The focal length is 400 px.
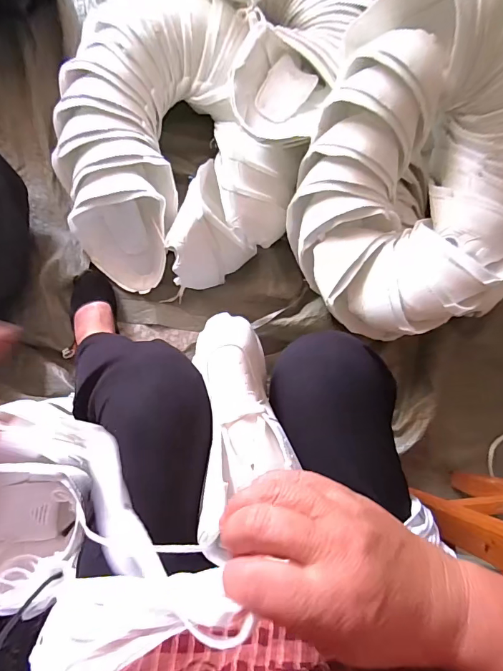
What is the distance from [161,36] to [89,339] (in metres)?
0.555

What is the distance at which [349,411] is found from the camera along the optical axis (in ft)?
1.275

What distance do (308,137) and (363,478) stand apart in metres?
0.615

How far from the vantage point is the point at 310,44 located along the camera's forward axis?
0.789 meters

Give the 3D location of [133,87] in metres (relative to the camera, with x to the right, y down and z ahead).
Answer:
(-0.217, -0.439, 0.788)

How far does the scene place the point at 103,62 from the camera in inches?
30.49

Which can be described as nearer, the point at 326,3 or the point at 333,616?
the point at 333,616

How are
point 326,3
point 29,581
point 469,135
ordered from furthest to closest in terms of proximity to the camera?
point 326,3 > point 469,135 > point 29,581

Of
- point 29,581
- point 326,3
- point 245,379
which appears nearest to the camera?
point 245,379

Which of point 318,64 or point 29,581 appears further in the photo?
point 318,64

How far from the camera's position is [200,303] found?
0.859 meters

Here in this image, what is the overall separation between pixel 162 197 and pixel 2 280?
32.5 cm

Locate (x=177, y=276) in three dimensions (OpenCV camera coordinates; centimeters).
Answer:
(-14.2, -10.4, 77.9)

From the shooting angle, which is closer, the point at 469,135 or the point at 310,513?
the point at 310,513

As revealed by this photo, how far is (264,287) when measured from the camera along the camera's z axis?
0.872 m

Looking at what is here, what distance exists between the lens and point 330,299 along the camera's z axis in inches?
28.93

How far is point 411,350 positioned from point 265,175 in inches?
17.96

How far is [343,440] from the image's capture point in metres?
0.377

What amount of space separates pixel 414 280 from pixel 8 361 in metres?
0.771

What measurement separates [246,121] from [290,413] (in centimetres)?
58.0

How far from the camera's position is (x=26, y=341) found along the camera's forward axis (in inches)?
30.93

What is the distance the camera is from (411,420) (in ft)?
2.750

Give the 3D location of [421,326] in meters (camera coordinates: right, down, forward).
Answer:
(0.298, -0.008, 0.731)
